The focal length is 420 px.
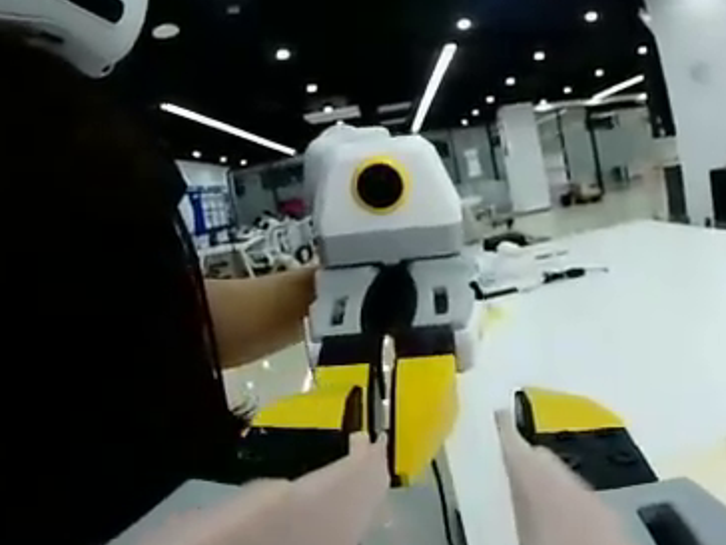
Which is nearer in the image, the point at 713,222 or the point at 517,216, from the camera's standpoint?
the point at 713,222

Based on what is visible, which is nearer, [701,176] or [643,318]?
[643,318]

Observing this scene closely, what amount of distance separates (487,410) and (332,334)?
0.51m

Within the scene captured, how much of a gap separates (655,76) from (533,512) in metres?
3.88

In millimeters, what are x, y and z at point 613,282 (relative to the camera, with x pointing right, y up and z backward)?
(674, -45, -1011)

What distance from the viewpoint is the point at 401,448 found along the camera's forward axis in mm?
123

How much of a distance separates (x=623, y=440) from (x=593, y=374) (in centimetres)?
65.1

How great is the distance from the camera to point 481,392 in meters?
0.68

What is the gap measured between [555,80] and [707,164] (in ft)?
6.82

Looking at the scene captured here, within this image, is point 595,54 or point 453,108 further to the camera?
point 453,108

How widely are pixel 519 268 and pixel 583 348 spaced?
2.297ft

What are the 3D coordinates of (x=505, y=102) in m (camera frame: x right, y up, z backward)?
(1.516, 1.821, -4.115)

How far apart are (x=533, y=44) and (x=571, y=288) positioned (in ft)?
11.22

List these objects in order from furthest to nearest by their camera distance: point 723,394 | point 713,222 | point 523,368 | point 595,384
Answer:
point 713,222 > point 523,368 > point 595,384 > point 723,394

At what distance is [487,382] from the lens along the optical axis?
71.4 centimetres

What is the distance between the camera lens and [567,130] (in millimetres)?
4028

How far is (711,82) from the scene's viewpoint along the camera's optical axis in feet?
6.45

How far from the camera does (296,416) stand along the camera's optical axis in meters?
0.10

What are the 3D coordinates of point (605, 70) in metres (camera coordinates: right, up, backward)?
(2.513, 2.083, -3.540)

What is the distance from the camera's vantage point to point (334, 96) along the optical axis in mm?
4221

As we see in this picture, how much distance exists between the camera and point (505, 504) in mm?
412

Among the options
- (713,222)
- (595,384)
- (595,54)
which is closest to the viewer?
(595,384)

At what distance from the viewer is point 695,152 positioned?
2.34 metres
